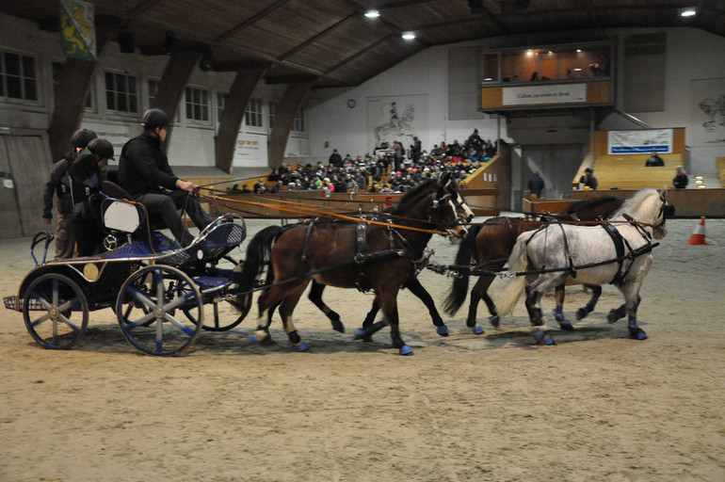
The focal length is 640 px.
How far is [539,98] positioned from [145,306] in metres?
24.0

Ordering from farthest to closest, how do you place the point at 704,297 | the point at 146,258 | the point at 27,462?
the point at 704,297 > the point at 146,258 > the point at 27,462

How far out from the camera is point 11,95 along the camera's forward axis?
60.2 feet

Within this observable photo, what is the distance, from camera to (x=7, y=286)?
984 centimetres

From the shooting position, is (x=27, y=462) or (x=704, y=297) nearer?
(x=27, y=462)

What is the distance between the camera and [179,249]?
6219mm

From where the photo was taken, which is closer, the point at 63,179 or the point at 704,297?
the point at 63,179

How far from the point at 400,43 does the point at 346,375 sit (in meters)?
26.5

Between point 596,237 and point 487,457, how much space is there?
12.1 ft

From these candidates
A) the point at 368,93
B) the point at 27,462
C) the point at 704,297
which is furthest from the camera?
the point at 368,93

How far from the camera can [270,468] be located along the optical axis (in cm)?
344

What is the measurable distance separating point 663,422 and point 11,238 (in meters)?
18.0

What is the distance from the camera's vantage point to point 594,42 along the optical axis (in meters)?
26.8

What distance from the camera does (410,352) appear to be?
591 cm

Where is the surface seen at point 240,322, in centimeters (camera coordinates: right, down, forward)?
(-133, 89, 697)

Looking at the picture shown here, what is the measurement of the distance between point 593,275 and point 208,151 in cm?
2173

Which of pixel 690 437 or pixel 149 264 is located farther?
pixel 149 264

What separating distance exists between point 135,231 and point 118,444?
263 centimetres

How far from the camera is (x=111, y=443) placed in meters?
3.80

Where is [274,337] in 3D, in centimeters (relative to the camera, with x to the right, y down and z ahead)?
(-94, 103, 683)

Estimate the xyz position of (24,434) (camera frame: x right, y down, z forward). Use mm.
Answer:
(-2105, 1203, 3965)

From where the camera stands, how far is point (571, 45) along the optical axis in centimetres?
2698

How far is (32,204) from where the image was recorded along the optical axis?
18578mm
